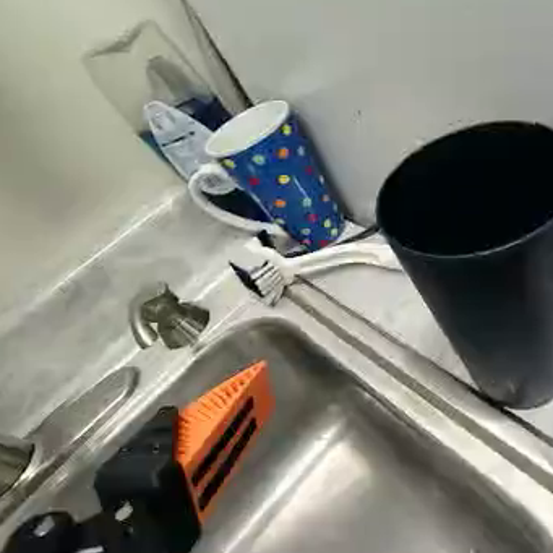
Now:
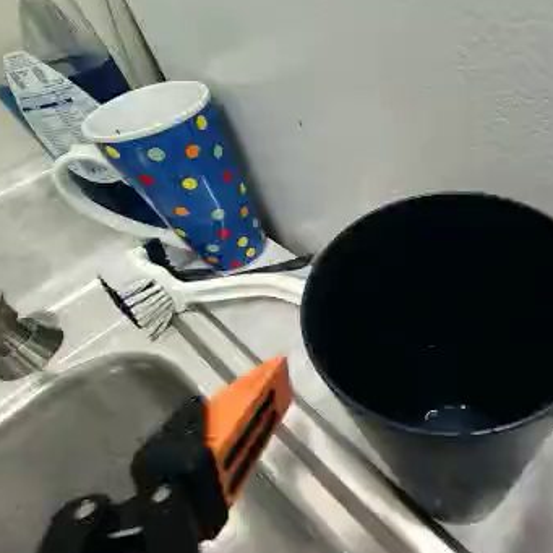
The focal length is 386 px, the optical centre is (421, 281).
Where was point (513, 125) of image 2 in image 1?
[511, 69]
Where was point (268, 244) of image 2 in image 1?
[346, 224]
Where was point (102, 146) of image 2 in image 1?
[222, 161]
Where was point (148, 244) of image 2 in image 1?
[259, 234]
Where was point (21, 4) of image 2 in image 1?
[150, 65]
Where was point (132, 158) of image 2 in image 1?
[243, 166]
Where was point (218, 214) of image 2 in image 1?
[306, 202]
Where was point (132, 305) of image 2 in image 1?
[256, 278]
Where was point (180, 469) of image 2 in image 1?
on the gripper
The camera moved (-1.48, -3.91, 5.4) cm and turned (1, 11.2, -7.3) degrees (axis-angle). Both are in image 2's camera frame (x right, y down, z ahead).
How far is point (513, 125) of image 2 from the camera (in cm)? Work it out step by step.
Same point in image 1: (511, 69)
Lens distortion: small
Corrected for the turn = (511, 69) rotated by (-1, -11.2, 7.3) degrees = (458, 92)
Parallax in x = 458 - 513 = -55 px
Pixels from centre = 458 - 421 = 37 px
Depth = (focal length * move right - pixels from centre * move ahead) / parallax = (386 * (-1.48) - 37 * 5.4) / (-55) = (-571.28 - 199.8) / (-55) = -771.08 / (-55) = 14.0 cm
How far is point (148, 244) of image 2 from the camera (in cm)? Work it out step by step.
Same point in image 1: (259, 234)
Lens distortion: small
Corrected for the turn = (259, 234) rotated by (-1, -11.2, 7.3) degrees = (170, 209)
Parallax in y = 209 - 244 = -35 px
Pixels from centre = 209 - 281 = -72 px
Depth = (focal length * move down - pixels from centre * move ahead) / parallax = (386 * (-3.91) - (-72) * 5.4) / (-35) = (-1509.26 - (-388.8)) / (-35) = -1120.46 / (-35) = 32.0 cm
